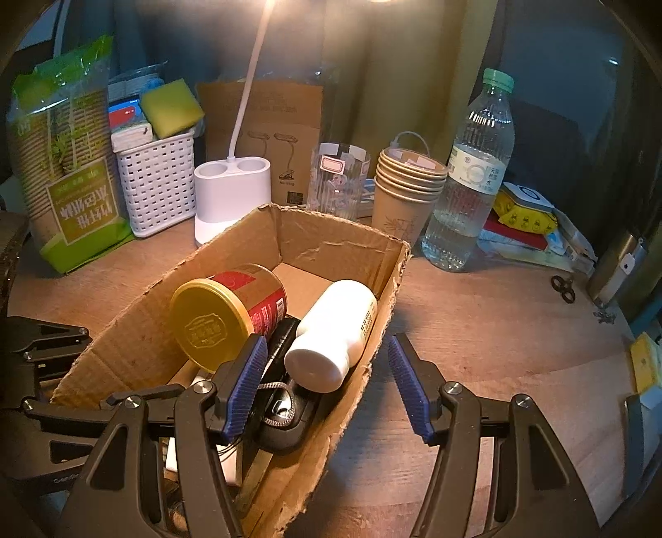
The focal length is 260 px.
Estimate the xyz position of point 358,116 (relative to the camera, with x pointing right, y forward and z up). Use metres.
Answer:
(0.049, 0.350, 0.244)

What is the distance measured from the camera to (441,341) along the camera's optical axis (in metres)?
0.207

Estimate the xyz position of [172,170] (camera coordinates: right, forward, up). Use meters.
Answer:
(-0.179, 0.239, 0.115)

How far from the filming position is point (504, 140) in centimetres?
17.7

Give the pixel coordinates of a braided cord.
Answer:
(292,410)

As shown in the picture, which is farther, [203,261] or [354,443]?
[203,261]

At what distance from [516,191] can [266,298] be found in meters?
0.392

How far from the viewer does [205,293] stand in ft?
0.390

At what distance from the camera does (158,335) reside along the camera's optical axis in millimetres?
136

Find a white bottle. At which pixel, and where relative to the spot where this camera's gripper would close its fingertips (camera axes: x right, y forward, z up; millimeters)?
[335,332], offset (3, 7, 3)

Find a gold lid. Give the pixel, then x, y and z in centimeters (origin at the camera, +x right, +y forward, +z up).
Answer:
(214, 323), at (-5.9, 12.2, -2.8)

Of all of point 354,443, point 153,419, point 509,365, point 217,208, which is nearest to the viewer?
point 153,419

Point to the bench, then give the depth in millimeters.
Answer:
[495,323], 228 millimeters

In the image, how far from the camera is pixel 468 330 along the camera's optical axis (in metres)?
0.218

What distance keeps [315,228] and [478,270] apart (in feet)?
0.726

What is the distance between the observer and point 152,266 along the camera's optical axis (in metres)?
0.228

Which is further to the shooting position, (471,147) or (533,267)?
(533,267)

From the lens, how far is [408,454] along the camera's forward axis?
134 mm

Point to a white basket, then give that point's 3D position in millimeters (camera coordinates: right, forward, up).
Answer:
(157, 181), at (-194, 231, 101)

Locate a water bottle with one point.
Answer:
(472,177)

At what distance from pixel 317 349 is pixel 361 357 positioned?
0.094 ft

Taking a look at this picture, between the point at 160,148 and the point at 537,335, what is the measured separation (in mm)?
475

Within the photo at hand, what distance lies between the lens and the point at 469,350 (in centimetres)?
20.1
